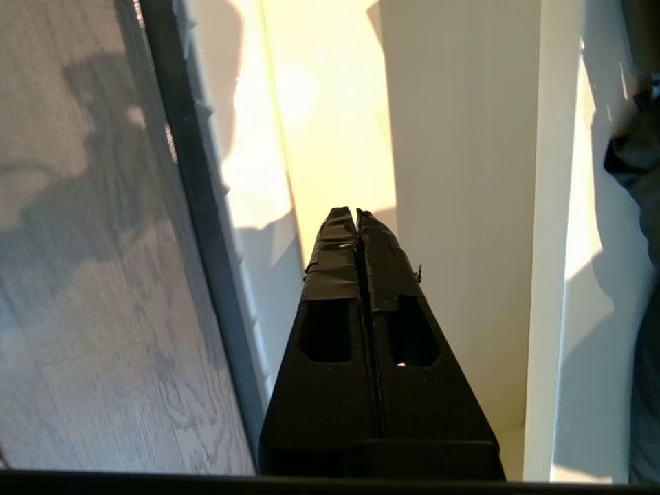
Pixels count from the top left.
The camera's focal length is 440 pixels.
Which of these two is further from the camera: the surface at (58, 220), the surface at (574, 252)?
the surface at (58, 220)

Out of the surface at (405, 63) and the surface at (190, 365), which one is the farther away?
the surface at (190, 365)

How much distance separates the camera from the surface at (124, 368), in inches?
22.8 inches

Distance from camera: which is greater, the surface at (199, 311) or the surface at (387, 49)?
the surface at (199, 311)

